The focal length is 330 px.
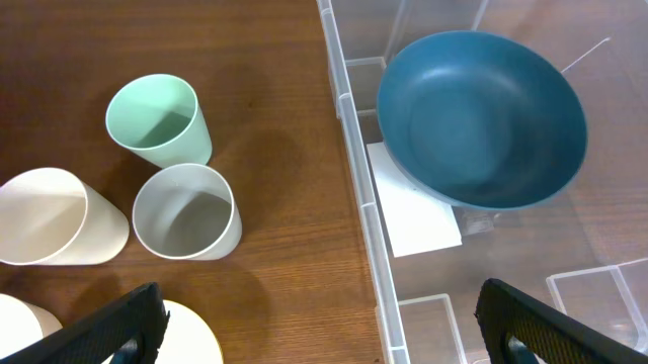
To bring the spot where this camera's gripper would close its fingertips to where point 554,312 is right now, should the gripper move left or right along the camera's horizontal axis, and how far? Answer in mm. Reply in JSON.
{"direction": "right", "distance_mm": 51}

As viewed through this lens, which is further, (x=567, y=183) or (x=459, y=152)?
(x=459, y=152)

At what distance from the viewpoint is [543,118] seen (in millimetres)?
347

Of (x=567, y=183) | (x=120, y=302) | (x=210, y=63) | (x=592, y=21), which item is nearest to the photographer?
(x=120, y=302)

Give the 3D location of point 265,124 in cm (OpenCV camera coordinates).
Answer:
(-6.7, -6.7, 37.7)

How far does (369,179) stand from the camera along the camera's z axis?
206 millimetres

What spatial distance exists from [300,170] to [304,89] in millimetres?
106

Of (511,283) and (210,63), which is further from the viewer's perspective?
(210,63)

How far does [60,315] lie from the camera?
302 millimetres

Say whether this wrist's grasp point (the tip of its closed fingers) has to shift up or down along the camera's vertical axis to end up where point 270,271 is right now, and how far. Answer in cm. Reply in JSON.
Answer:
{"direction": "down", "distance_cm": 5.2}

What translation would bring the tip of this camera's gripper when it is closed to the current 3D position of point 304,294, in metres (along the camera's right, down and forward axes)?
(-0.018, 0.072, 0.217)

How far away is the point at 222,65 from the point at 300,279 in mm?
276

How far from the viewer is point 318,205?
0.343m

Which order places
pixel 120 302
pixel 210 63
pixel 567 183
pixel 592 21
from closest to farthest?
1. pixel 120 302
2. pixel 567 183
3. pixel 592 21
4. pixel 210 63

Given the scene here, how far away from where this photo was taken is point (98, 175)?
351 mm

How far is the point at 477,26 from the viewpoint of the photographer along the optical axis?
0.371 metres

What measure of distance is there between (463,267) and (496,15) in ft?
0.910

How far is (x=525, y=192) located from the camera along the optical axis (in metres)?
0.316

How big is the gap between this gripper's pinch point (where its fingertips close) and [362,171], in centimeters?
12.6

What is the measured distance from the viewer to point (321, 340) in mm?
298

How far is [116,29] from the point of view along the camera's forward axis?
16.71 inches

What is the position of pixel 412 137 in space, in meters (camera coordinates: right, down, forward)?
(0.097, -0.051, 0.364)

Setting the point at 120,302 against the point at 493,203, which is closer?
the point at 120,302

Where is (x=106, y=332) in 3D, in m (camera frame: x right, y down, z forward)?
(-0.047, 0.032, 0.070)

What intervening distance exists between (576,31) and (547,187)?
168mm

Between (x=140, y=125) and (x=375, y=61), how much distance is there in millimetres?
273

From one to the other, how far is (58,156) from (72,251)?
170 millimetres
